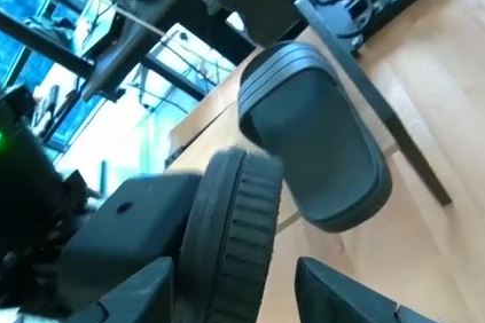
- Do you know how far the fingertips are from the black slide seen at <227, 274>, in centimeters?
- approximately 0.3 centimeters
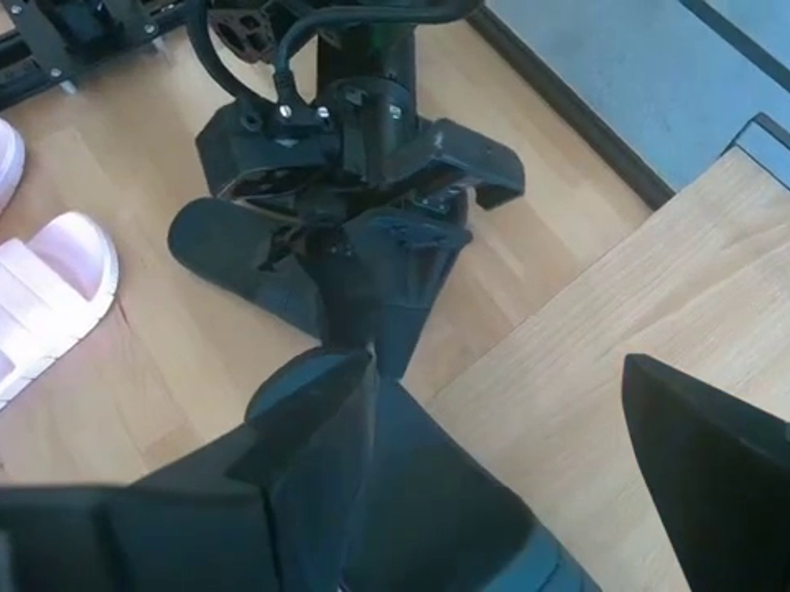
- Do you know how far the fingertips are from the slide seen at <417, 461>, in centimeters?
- approximately 18.7 centimeters
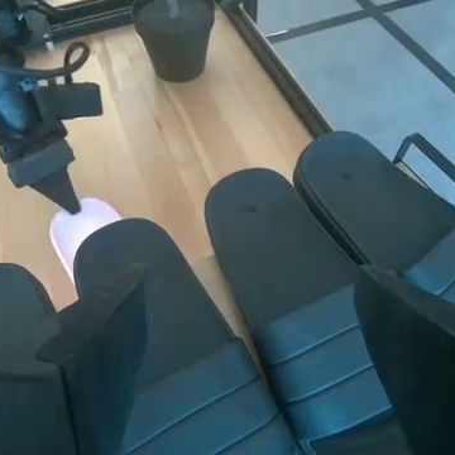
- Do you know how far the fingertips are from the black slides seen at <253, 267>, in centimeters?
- approximately 17.0 centimeters
